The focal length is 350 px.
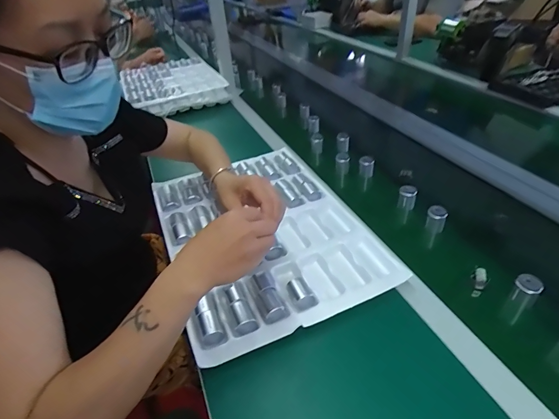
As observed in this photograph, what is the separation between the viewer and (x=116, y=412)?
1.095 feet

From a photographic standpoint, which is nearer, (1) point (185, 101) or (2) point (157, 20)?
(1) point (185, 101)

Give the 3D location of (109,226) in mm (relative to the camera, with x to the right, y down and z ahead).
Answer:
(-236, 24, 484)

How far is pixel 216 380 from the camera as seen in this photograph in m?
0.417

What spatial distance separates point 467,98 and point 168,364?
4.237 feet

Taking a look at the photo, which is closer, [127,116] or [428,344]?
[428,344]

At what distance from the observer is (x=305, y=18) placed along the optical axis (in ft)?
6.268

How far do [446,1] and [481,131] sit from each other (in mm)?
673

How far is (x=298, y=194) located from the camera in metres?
0.673

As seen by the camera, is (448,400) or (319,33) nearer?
(448,400)

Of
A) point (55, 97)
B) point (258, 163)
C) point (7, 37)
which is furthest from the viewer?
point (258, 163)

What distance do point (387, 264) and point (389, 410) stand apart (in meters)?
0.193

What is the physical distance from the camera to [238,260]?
39.1cm

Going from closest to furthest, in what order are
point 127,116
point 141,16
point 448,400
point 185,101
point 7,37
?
point 7,37, point 448,400, point 127,116, point 185,101, point 141,16

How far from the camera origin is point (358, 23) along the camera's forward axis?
171.3 cm

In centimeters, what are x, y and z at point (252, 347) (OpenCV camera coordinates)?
(-3.4, 17.4, 43.2)

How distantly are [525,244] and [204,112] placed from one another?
90.7cm

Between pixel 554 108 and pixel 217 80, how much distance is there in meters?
0.939

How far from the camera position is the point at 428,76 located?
134.5cm

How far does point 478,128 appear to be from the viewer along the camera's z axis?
1294 millimetres

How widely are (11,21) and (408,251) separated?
61.3 centimetres

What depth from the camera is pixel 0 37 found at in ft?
1.012

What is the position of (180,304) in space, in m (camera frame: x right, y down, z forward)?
(-0.103, 0.099, 0.359)
